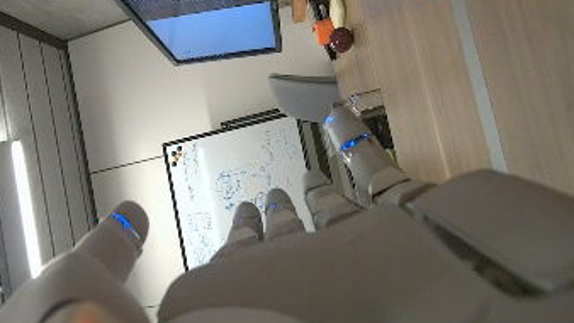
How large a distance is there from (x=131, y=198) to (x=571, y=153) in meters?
2.41

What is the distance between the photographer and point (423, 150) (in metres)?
0.44

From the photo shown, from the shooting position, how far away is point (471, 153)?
1.070 ft

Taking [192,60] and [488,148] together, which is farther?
[192,60]

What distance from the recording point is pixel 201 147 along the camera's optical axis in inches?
81.71

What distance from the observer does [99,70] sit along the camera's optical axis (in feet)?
7.59

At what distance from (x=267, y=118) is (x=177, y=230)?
88.0cm

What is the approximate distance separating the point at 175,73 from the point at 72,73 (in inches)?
30.37

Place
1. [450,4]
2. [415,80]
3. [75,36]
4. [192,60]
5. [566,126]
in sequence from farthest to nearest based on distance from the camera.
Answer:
[75,36] > [192,60] > [415,80] > [450,4] > [566,126]

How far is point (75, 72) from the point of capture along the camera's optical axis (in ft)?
7.62

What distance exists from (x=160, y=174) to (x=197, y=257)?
568mm

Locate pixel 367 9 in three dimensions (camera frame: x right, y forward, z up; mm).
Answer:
(99, 521, 184)

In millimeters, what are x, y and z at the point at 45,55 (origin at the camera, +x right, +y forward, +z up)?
(-1511, 2062, 612)

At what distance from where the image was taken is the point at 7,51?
1.76 m

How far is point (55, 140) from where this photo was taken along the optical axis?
2.05 metres

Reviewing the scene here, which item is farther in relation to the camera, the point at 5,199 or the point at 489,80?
the point at 5,199

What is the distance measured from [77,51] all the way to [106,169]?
0.78 meters

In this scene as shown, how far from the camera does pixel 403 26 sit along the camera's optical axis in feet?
1.34

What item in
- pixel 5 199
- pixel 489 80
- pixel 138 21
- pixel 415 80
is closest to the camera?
pixel 489 80

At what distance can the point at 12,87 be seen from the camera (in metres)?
1.76

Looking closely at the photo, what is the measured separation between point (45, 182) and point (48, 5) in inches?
36.50

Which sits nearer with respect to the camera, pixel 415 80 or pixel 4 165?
pixel 415 80

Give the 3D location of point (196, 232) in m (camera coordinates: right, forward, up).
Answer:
(-0.521, 2.078, -0.365)
